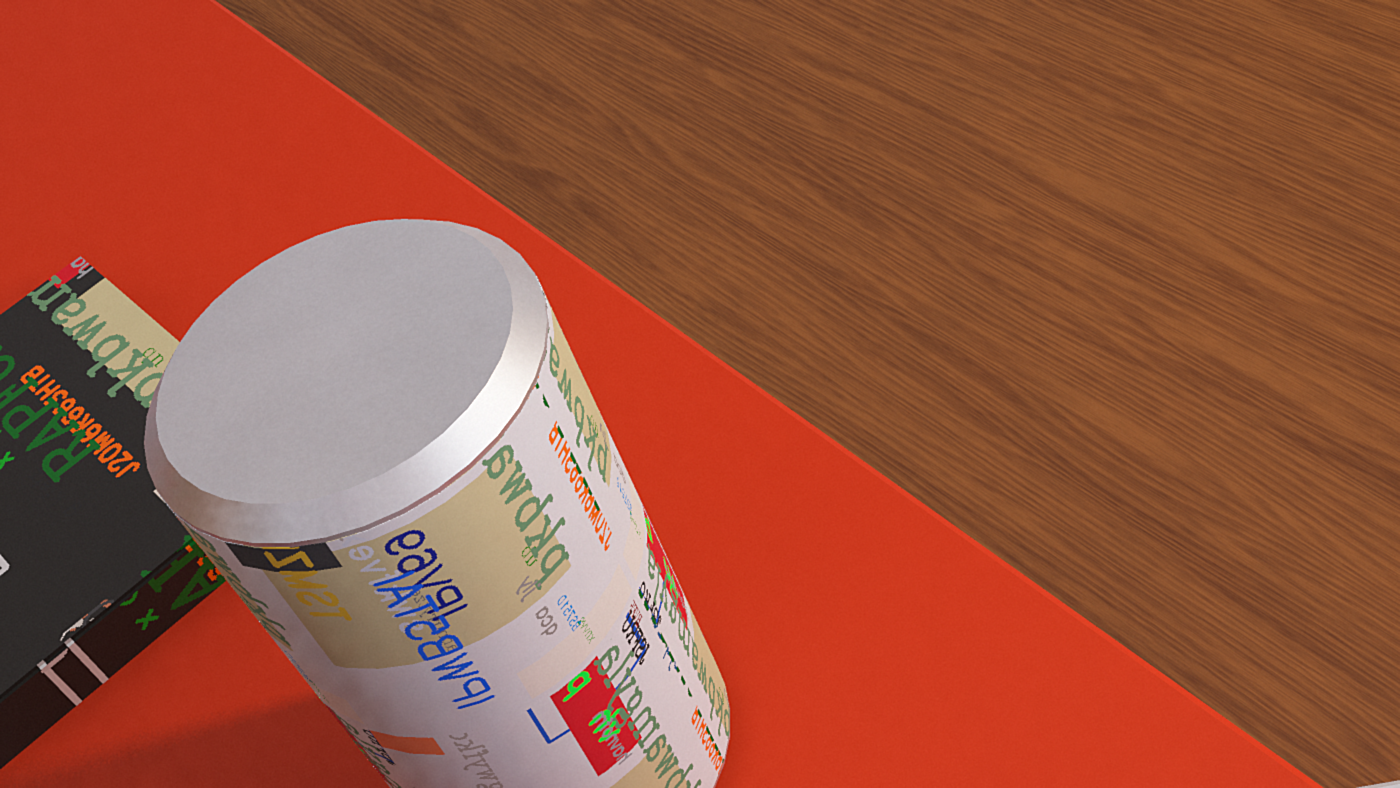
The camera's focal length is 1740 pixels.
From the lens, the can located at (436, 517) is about 24.9 centimetres away.
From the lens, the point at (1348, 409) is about 110.7 centimetres away.
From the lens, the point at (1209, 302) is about 119.5 centimetres away.
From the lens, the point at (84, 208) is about 52.7 centimetres away.
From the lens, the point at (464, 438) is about 24.8 centimetres away.
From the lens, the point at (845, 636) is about 35.4 centimetres away.
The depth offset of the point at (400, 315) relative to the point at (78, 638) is -12.2 centimetres.
